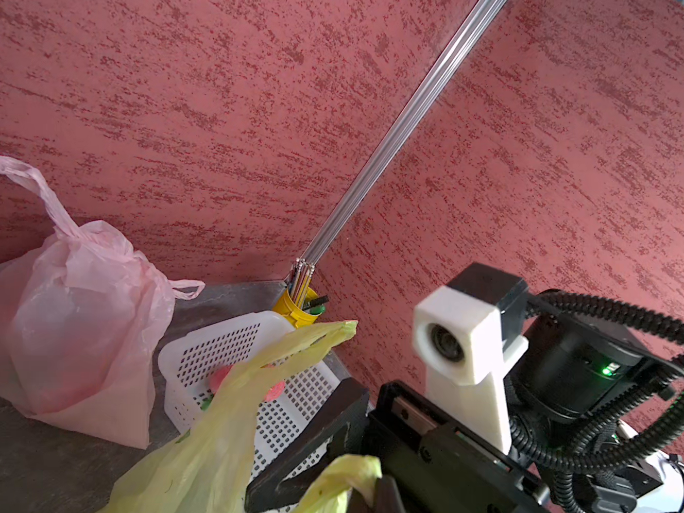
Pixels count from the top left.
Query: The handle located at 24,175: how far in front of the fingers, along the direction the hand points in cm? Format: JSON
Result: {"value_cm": 26.6}
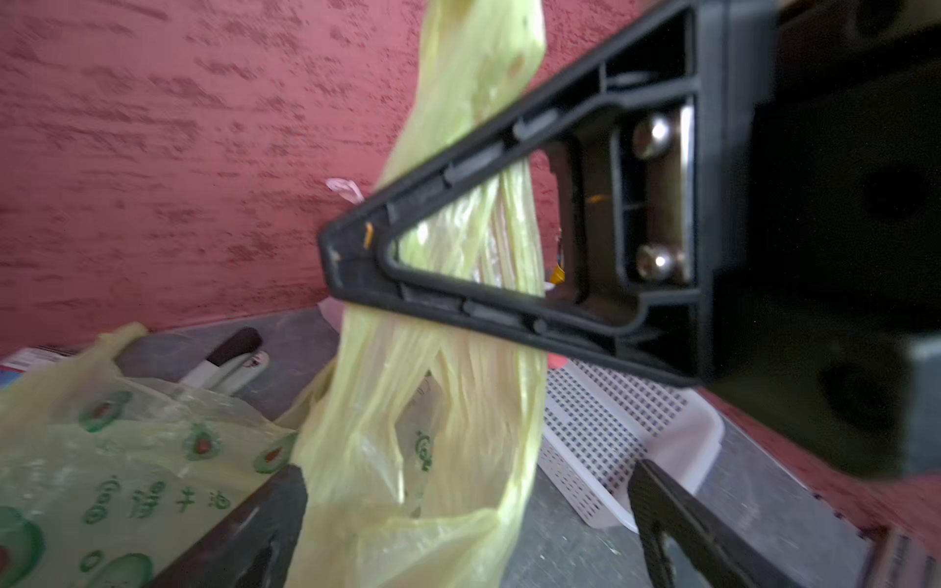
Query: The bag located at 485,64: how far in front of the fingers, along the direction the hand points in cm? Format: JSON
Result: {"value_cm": 0.8}
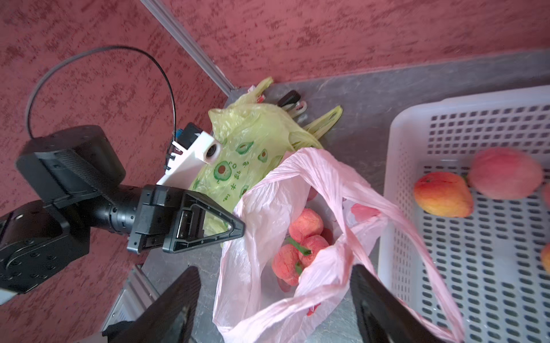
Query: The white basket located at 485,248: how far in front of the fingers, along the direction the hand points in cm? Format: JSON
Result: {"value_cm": 13.4}
